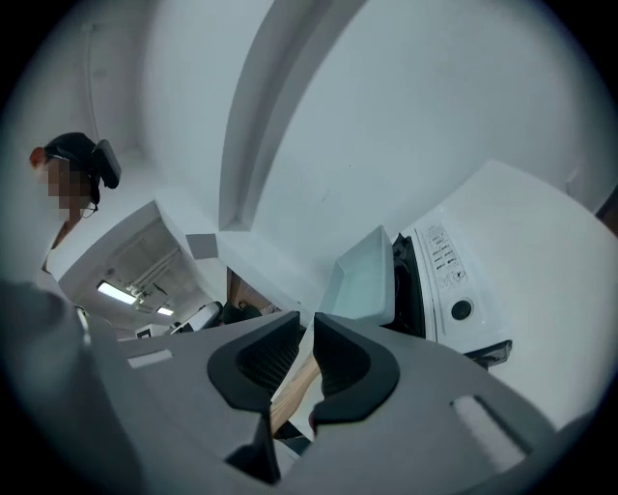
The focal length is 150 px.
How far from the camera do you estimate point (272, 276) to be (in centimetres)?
91.6

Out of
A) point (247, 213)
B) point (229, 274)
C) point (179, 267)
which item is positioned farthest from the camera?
point (179, 267)

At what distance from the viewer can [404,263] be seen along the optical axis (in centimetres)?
22.5

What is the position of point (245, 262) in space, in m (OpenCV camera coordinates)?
(-0.420, 0.120, 0.898)

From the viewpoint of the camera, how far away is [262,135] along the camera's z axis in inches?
21.08

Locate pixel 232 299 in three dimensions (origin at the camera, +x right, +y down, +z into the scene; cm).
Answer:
(-179.9, 127.3, 300.8)

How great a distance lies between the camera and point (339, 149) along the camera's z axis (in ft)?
1.51

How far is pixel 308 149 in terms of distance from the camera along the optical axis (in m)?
0.50

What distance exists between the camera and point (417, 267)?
19.3 centimetres

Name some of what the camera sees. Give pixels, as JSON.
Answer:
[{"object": "handle", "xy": [294, 383]}, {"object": "pan", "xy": [365, 276]}]

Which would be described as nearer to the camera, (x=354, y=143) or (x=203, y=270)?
(x=354, y=143)

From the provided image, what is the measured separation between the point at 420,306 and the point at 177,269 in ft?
12.92

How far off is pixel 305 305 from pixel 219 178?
88.0cm

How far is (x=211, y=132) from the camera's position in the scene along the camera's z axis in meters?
0.44

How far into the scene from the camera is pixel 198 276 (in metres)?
2.90

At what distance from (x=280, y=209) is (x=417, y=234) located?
2.128 ft

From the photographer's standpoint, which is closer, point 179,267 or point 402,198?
point 402,198

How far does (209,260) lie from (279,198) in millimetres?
1530
